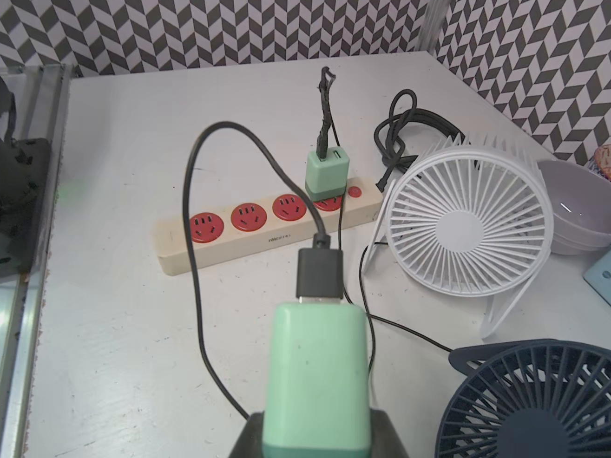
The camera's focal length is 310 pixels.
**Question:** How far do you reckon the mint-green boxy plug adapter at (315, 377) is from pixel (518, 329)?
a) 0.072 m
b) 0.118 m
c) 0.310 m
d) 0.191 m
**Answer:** c) 0.310 m

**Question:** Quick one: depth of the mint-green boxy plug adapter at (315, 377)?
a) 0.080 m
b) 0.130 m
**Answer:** a) 0.080 m

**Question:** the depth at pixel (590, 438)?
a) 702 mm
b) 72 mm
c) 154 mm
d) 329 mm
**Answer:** c) 154 mm

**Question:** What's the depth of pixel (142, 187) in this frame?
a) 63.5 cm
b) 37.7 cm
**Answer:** b) 37.7 cm

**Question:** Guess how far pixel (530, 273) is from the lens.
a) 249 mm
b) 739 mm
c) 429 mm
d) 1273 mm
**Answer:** a) 249 mm

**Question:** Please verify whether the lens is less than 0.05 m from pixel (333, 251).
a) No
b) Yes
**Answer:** a) No

